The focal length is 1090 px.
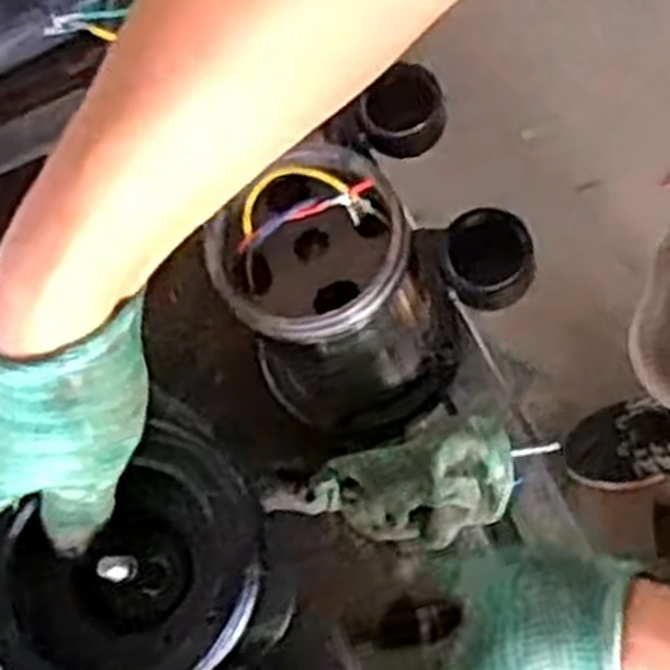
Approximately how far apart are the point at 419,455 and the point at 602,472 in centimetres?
81.8

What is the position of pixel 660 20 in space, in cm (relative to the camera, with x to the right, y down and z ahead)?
(46.3, -44.9, 149.1)

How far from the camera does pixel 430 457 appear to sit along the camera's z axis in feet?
1.924

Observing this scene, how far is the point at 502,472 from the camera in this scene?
0.603m

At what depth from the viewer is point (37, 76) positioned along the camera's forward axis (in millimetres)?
752

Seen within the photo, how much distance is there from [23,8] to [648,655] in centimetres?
58.2

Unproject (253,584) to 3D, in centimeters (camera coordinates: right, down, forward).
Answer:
(-3.1, 10.1, 46.5)

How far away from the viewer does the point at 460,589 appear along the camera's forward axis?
1.606 feet

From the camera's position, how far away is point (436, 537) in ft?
1.954

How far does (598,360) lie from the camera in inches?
54.79

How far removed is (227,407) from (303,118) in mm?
315

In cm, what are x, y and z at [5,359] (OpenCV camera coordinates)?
(-11.6, 0.8, 41.6)

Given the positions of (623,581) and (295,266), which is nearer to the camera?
(623,581)

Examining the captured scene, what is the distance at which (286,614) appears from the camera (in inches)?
24.56

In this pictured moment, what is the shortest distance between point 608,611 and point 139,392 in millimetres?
207

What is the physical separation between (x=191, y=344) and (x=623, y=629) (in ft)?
1.106

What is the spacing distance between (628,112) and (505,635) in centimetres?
119.1

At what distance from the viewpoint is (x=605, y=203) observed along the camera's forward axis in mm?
1499

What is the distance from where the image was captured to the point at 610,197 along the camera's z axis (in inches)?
59.09
